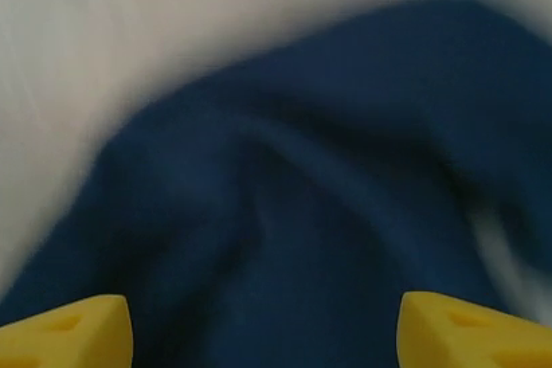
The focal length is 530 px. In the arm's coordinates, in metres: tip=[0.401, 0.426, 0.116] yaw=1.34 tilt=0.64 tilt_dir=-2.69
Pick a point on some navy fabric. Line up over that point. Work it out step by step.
Navy fabric: at (265, 211)
Spot straight below the gripper: (374, 236)
Gap right in the image: about -0.040 m
Gap up in the image: about 0.005 m
Image right, in the arm's axes = (cos(yaw), sin(yaw)) = (cos(1.34), sin(1.34)) = (0.229, 0.973)
Image up, in the arm's axes = (-sin(yaw), cos(yaw)) = (-0.973, 0.229)
Move = gap right * image right + gap up * image up = -0.040 * (0.229, 0.973) + 0.005 * (-0.973, 0.229) = (-0.014, -0.038) m
Target = tip + move = (0.401, 0.426) + (-0.014, -0.038) = (0.387, 0.388) m
Distance to move = sqrt((-0.014)^2 + (-0.038)^2) = 0.040 m
Lined up to begin with (within 0.02 m)? 0.040 >= 0.02, so no
